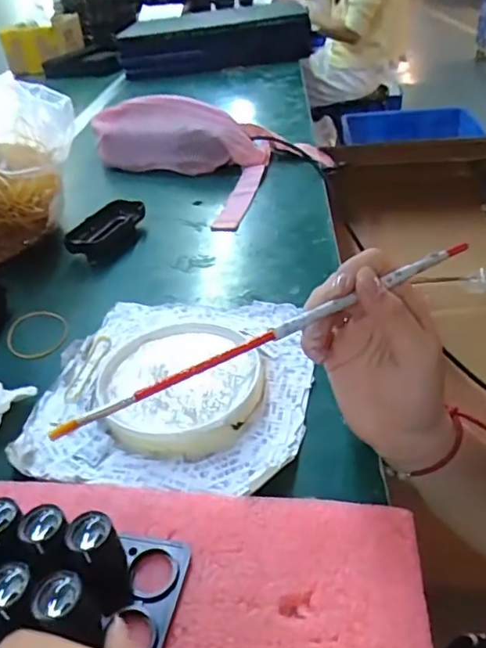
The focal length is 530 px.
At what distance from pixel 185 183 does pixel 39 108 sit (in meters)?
0.22

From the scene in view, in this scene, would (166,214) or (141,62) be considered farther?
(141,62)

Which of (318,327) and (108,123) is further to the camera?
(108,123)

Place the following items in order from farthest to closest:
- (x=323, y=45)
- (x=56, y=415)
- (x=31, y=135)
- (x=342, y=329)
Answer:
(x=323, y=45)
(x=31, y=135)
(x=56, y=415)
(x=342, y=329)

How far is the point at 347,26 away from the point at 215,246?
1.63 m

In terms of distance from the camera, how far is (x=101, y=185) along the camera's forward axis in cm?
79.7

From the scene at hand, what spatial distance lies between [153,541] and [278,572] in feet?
0.23

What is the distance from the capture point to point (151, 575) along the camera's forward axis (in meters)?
0.27

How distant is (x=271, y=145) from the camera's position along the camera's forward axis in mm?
757

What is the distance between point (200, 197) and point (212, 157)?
3.12 inches

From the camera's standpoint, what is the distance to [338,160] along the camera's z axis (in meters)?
0.74

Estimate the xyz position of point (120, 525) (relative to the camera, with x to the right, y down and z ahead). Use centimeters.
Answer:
(-6.9, 11.4, 29.9)

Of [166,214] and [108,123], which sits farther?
[108,123]

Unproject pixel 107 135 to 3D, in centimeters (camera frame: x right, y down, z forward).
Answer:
(-20.8, -28.9, 80.2)

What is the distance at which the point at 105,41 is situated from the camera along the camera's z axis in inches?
70.77

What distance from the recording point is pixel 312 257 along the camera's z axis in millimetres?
533

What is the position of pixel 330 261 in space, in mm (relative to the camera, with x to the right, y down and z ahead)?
(87, -63, 524)

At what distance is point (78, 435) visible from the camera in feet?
1.21

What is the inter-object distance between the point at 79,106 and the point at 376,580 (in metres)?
1.69

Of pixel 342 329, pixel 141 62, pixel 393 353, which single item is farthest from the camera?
pixel 141 62

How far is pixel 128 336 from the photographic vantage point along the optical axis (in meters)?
0.45

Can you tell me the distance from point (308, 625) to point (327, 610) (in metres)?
0.01

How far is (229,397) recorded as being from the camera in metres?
0.36
